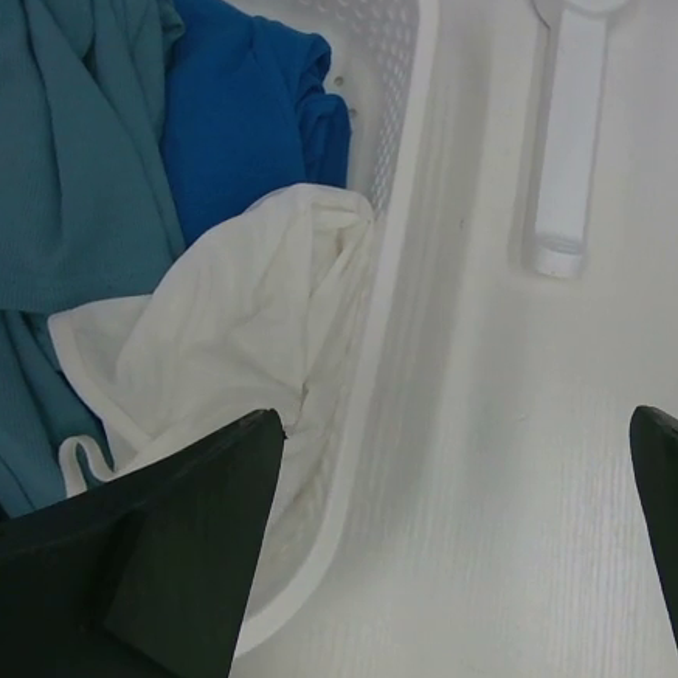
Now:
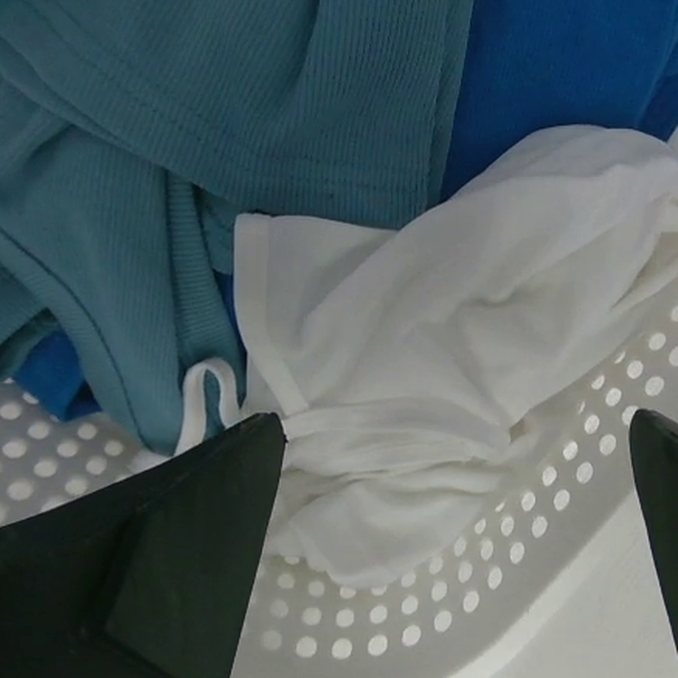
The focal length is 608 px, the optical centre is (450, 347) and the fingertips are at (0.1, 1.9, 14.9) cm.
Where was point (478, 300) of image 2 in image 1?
[235, 318]
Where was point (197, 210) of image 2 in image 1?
[31, 332]
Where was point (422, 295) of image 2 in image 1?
[193, 327]
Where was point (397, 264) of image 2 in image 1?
[166, 313]
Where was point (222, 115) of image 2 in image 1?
[21, 263]
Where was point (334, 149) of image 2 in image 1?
[100, 260]
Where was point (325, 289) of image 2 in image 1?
[124, 344]
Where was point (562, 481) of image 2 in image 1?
[345, 413]
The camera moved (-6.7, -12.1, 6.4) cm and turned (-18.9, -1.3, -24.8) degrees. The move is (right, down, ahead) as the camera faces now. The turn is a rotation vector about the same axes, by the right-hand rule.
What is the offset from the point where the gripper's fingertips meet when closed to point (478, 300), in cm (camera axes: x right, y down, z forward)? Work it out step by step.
Match in image 1: (235, 318)
Lens distortion: small
Without the rotation = (235, 318) rotated by (18.9, 1.3, 24.8) degrees = (310, 17)
Parallax in y = 17 - 300 = -283 px
Pixels from centre = 17 - 347 = -330 px
Depth = (focal length * move down - pixels from centre * move ahead) / parallax = (608 * (-12.1) - (-330) * 6.4) / (-283) = (-7356.8 - (-2112)) / (-283) = -5244.8 / (-283) = 18.5 cm
Right of the camera = (x - centre x) * depth / focal length = (478 - 450) * 18.5 / 608 = 0.9 cm
Down from the camera = (y - centre y) * depth / focal length = (300 - 347) * 18.5 / 608 = -1.4 cm
From the fingertips = (right, down, depth) - fingertips = (0.9, -1.4, 18.5) - (0.1, 1.9, 14.9) = (0.8, -3.3, 3.6) cm
Between the fingers? no
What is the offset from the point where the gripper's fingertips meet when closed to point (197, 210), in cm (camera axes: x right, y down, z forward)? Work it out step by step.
Match in image 1: (31, 332)
Lens distortion: small
Without the rotation = (31, 332) rotated by (18.9, 1.3, 24.8) degrees = (98, -67)
Parallax in y = -67 - 210 = -277 px
Pixels from centre = -67 - 347 = -414 px
Depth = (focal length * move down - pixels from centre * move ahead) / parallax = (608 * (-12.1) - (-414) * 6.4) / (-277) = (-7356.8 - (-2649.6)) / (-277) = -4707.2 / (-277) = 17.0 cm
Right of the camera = (x - centre x) * depth / focal length = (197 - 450) * 17.0 / 608 = -7.1 cm
Down from the camera = (y - centre y) * depth / focal length = (210 - 347) * 17.0 / 608 = -3.8 cm
From the fingertips = (right, down, depth) - fingertips = (-7.1, -3.8, 17.0) - (0.1, 1.9, 14.9) = (-7.2, -5.7, 2.1) cm
Between the fingers? no
